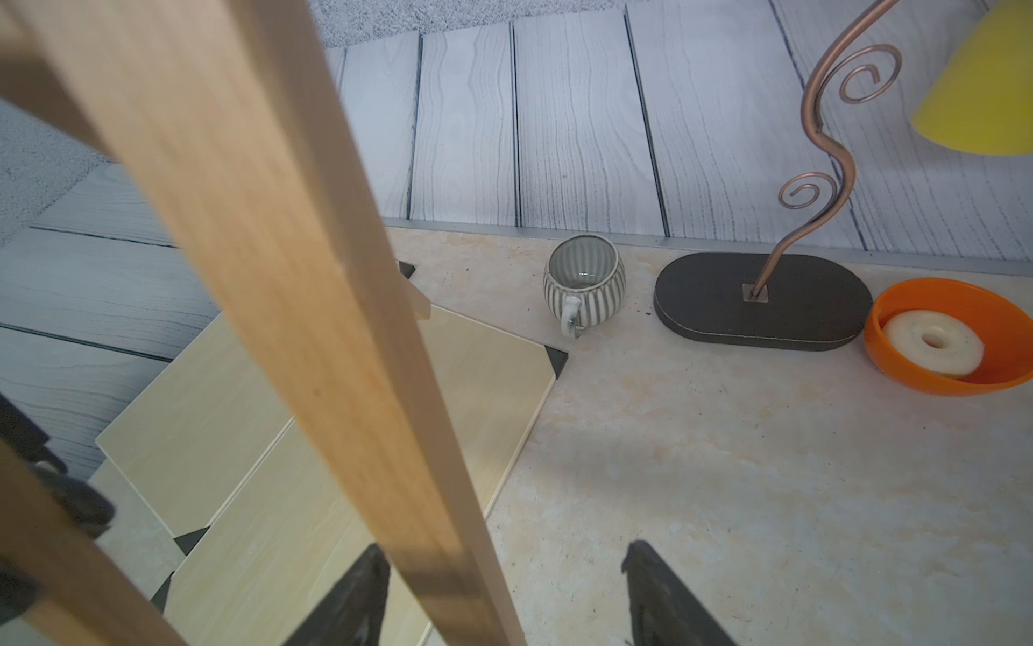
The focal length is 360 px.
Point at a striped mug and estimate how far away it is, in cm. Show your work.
Location: (586, 267)
Edge pixels: (564, 242), (604, 320)
Size in the image = √((604 − 564)² + (320 − 242)²) = 88 px
True size ≈ 10.4 cm
Distance from the camera = focal length × true size ÷ size in the image = 360 × 10.4 ÷ 88 = 42.5 cm
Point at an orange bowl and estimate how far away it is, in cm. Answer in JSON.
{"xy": [934, 294], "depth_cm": 34.7}
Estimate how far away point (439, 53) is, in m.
0.465
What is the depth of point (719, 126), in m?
0.403
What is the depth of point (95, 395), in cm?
54.3
